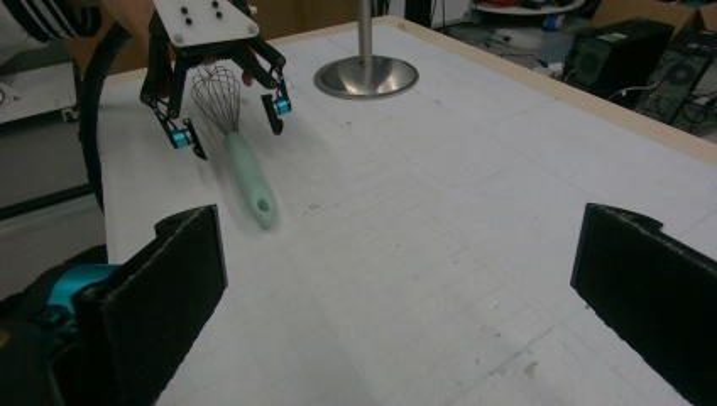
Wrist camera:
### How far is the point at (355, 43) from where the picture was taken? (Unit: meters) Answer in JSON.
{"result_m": 0.630}

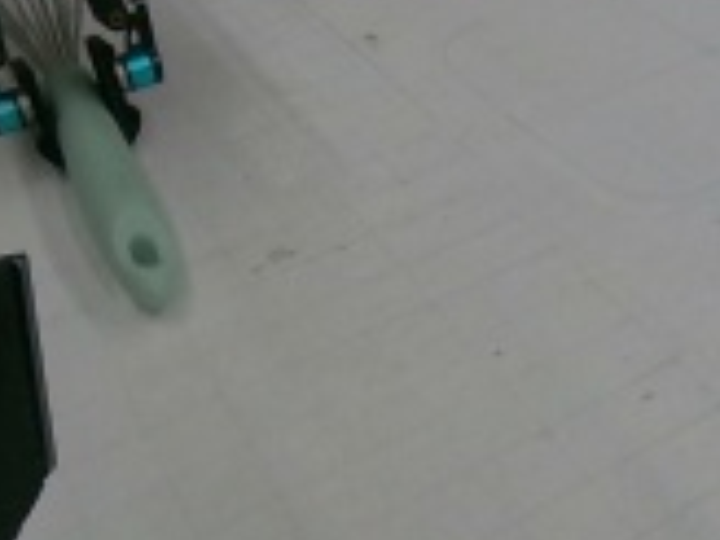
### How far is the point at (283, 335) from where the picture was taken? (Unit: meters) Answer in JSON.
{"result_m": 0.294}

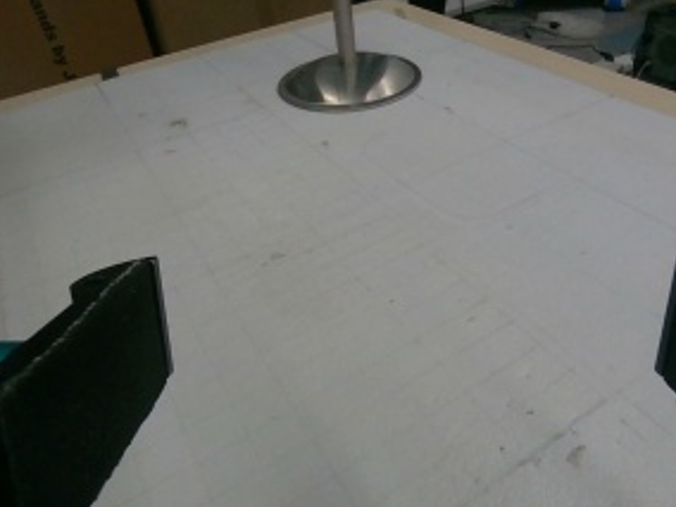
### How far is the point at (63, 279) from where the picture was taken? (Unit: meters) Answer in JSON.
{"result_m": 0.335}

